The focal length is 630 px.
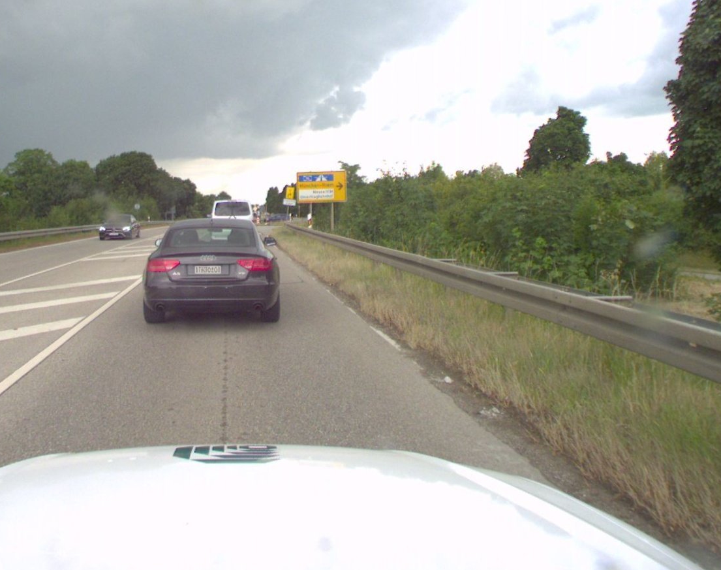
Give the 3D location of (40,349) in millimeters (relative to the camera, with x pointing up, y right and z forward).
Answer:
(-741, -3531, 6530)

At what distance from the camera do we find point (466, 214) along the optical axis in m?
36.6

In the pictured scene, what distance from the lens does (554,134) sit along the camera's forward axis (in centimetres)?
3830

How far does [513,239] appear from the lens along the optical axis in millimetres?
12726

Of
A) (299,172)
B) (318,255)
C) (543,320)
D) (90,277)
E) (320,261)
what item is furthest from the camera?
(299,172)

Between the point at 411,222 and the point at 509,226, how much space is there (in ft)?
25.2

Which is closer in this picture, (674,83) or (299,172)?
(674,83)

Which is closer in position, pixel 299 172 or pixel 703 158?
pixel 703 158

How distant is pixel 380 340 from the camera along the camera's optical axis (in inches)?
294

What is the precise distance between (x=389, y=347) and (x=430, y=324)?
0.73m

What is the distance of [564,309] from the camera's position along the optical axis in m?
5.80

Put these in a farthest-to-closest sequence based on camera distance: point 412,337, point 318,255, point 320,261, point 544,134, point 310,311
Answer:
point 544,134 → point 318,255 → point 320,261 → point 310,311 → point 412,337

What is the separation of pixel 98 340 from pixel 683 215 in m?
10.4

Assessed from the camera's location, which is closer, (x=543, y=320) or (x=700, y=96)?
(x=543, y=320)

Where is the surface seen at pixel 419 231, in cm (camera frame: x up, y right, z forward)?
(146, 141, 1775)

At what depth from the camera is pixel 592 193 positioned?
1149 inches

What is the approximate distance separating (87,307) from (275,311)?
3.37 metres

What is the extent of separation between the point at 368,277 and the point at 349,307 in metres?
2.13

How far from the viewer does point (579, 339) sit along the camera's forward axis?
21.1 feet

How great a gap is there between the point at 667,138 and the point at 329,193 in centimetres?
2063

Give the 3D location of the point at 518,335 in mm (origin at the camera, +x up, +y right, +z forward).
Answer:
(-437, 1379, 6516)

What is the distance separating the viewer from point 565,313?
5.80m

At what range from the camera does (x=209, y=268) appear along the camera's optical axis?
750cm
